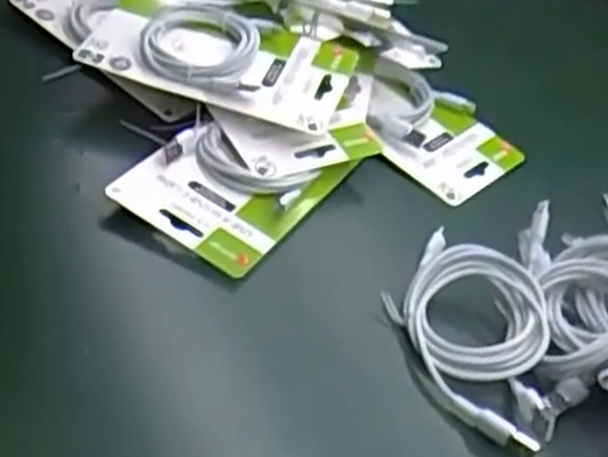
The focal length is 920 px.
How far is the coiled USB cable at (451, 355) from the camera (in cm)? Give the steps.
Edges: (438, 230), (534, 453)
Physical size: about 13.6 cm
Size in pixels = sqrt((534 - 438)^2 + (453 - 230)^2) = 243 px
Distance from the camera = focal length * physical size / size in pixels = 920 * 13.6 / 243 = 51.5 cm
